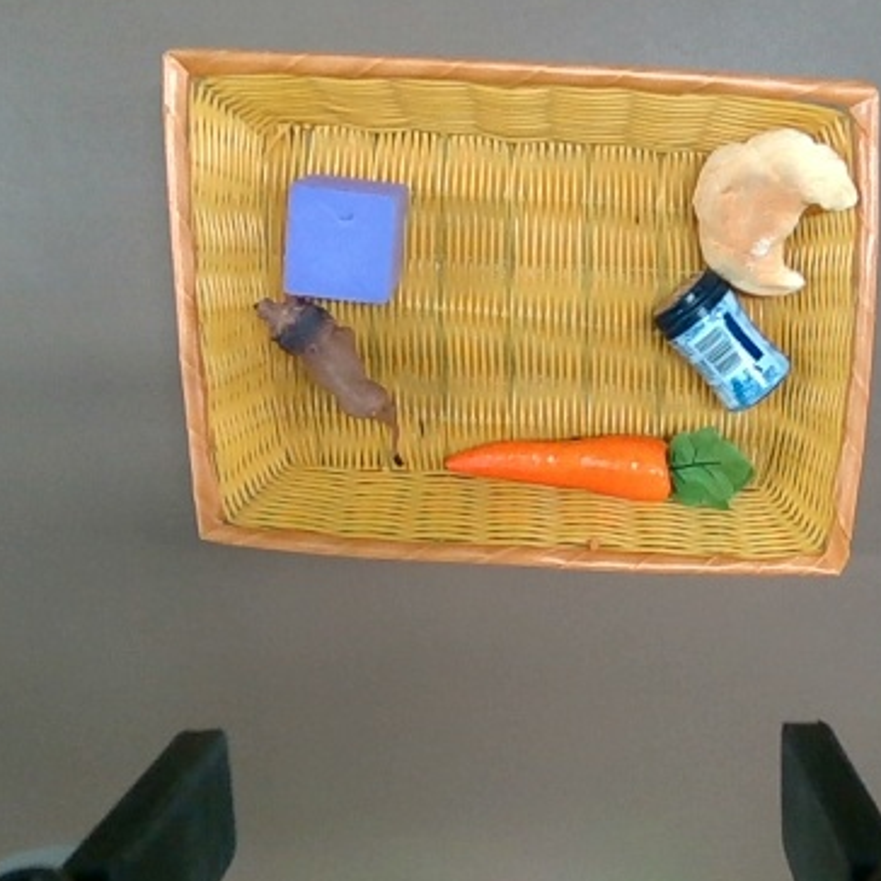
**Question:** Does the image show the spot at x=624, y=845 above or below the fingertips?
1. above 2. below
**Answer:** 2

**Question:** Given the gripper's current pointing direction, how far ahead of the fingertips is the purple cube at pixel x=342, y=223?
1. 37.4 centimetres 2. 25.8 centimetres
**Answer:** 1

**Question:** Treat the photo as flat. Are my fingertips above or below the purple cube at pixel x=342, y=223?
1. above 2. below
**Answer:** 2

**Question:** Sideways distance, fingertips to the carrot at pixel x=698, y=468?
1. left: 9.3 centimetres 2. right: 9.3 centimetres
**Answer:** 2

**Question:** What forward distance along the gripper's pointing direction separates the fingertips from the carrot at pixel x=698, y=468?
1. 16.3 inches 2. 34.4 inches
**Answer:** 1

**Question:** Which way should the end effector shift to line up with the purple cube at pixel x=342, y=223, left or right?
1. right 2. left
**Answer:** 2

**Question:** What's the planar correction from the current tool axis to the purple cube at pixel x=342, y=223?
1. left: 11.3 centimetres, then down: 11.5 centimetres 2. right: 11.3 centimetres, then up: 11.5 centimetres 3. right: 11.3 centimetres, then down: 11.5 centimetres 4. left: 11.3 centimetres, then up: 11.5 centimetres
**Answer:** 4

